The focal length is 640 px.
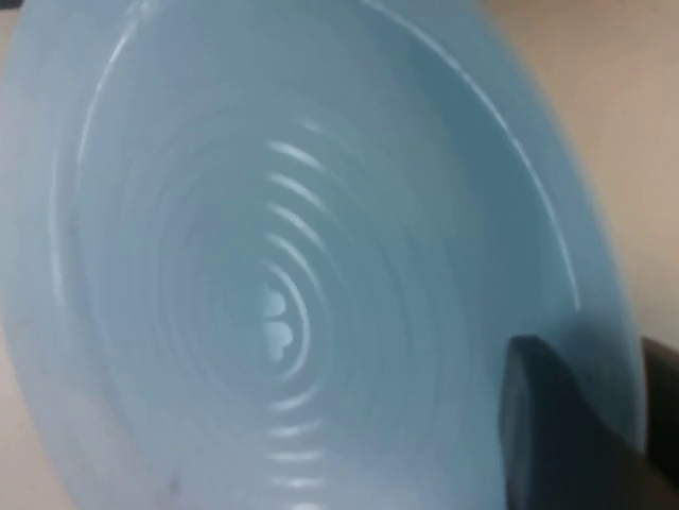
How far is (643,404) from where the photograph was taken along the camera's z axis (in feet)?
0.340

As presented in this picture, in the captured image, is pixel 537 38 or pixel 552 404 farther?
pixel 537 38

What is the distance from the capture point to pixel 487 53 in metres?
0.153

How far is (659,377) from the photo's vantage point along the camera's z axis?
0.324ft

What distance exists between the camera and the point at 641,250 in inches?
5.80

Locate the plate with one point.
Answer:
(297, 266)

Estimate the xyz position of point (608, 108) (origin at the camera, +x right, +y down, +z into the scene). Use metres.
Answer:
(0.063, -0.035, 0.146)

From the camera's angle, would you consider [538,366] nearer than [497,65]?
Yes

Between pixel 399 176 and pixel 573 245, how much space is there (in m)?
0.045

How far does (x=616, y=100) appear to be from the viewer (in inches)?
5.71

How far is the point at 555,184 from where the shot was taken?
151 millimetres

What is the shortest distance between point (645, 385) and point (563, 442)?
3.3 centimetres

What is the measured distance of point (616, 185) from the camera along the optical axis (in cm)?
14.8

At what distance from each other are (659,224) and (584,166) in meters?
0.021

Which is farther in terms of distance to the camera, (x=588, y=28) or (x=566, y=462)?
(x=588, y=28)

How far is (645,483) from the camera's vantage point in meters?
0.069

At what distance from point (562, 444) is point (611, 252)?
8.5 cm

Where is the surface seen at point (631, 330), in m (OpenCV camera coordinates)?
(0.070, 0.016, 0.150)
